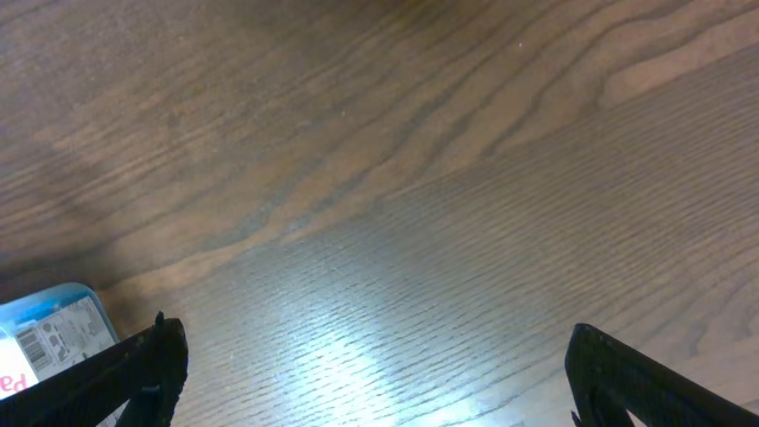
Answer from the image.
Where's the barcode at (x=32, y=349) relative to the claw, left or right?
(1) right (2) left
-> 2
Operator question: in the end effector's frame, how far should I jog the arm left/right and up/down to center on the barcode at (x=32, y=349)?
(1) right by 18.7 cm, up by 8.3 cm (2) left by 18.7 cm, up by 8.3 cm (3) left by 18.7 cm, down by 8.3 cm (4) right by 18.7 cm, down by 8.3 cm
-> 3
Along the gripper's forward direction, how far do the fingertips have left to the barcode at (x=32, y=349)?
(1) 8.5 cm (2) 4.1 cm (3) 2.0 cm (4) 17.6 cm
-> 1
